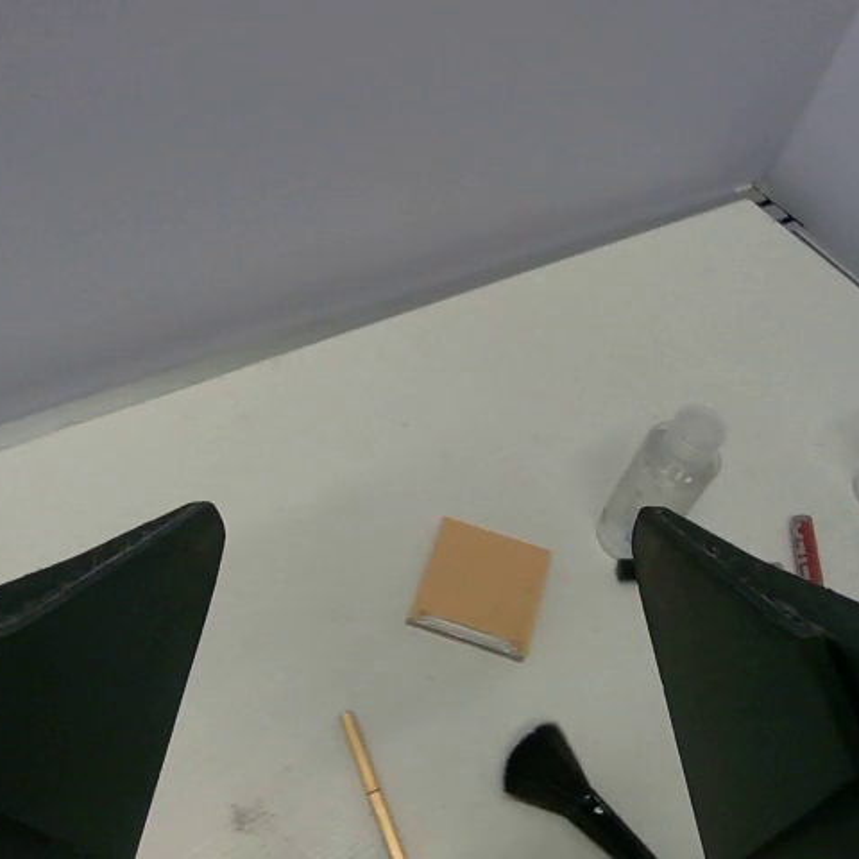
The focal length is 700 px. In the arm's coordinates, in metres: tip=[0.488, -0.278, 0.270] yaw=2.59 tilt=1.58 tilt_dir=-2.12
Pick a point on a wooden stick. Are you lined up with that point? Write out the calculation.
Wooden stick: at (376, 804)
Spot straight below the gripper: (372, 791)
Offset right in the image ≈ 0.002 m
Offset up in the image ≈ -0.005 m
Image right, in the arm's axes = (cos(yaw), sin(yaw)) = (cos(2.59), sin(2.59)) = (-0.852, 0.524)
Image up, in the arm's axes = (-sin(yaw), cos(yaw)) = (-0.524, -0.852)
Move = offset right × image right + offset up × image up = 0.002 × (-0.852, 0.524) + (-0.005) × (-0.524, -0.852) = (0.001, 0.005) m
Goal = tip + move = (0.488, -0.278) + (0.001, 0.005) = (0.489, -0.273) m
Length of the move = √(0.001² + 0.005²) = 0.005 m
Lined up (within 0.02 m)? 0.005 < 0.02, so yes
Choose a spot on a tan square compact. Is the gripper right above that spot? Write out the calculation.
Tan square compact: at (480, 587)
Spot straight below the gripper: (372, 791)
Offset right in the image ≈ 0.052 m
Offset up in the image ≈ 0.105 m
Image right, in the arm's axes = (cos(yaw), sin(yaw)) = (cos(2.59), sin(2.59)) = (-0.852, 0.524)
Image up, in the arm's axes = (-sin(yaw), cos(yaw)) = (-0.524, -0.852)
Move = offset right × image right + offset up × image up = 0.052 × (-0.852, 0.524) + 0.105 × (-0.524, -0.852) = (-0.099, -0.062) m
Goal = tip + move = (0.488, -0.278) + (-0.099, -0.062) = (0.389, -0.340) m
Length of the move = √((-0.099)² + (-0.062)²) = 0.117 m
Lined up (within 0.02 m)? 0.117 ≥ 0.02, so no
